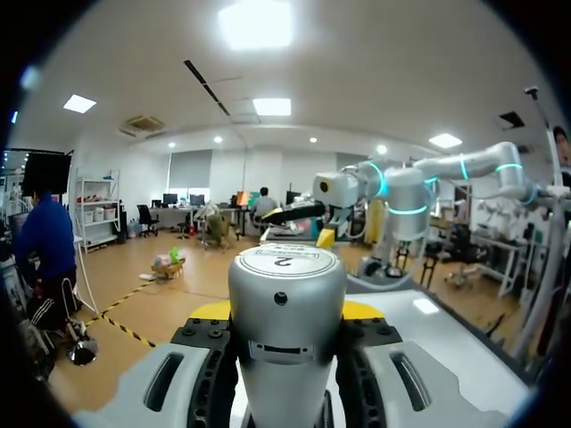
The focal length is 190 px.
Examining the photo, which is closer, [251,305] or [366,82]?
[251,305]

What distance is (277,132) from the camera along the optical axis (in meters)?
3.836

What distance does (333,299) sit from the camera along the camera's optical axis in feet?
0.225

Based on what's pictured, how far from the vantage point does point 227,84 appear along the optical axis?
199.1 centimetres

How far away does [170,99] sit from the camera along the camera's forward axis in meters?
2.067

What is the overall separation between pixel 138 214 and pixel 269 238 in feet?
15.248

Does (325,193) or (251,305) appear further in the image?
(325,193)

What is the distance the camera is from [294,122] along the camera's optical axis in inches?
138.54

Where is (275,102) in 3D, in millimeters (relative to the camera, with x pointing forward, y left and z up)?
(2593, 239, 1902)

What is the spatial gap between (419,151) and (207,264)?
17.625ft

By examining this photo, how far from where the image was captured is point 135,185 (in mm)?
3681

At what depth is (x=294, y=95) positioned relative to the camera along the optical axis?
7.956 ft

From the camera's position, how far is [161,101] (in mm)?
2030

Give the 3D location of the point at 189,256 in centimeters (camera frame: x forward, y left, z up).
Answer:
(298.5, 178.8, -63.3)

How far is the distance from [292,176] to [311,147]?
95.7 cm

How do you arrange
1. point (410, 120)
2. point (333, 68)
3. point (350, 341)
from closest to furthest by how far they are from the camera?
point (350, 341) → point (333, 68) → point (410, 120)

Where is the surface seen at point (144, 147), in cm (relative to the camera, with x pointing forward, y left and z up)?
(370.4, 396.5, 199.2)

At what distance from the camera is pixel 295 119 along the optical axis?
3372mm

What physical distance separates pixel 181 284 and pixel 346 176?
230.4cm

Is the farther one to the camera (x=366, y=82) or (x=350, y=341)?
(x=366, y=82)

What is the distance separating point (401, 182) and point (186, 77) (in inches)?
105.48

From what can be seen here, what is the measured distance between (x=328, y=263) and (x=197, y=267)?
293.5cm

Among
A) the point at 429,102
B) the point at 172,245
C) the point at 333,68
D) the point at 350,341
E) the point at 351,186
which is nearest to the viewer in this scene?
the point at 350,341
